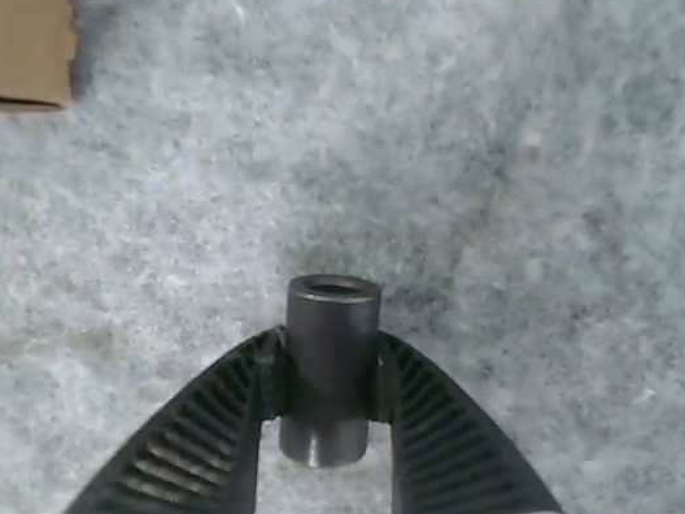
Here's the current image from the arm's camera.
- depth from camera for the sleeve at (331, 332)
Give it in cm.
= 11
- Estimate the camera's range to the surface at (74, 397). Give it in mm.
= 139
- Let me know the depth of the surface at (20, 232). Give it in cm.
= 13
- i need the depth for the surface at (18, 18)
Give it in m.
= 0.11
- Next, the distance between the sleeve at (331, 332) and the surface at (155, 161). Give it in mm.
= 54
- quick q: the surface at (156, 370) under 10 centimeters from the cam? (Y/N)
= N
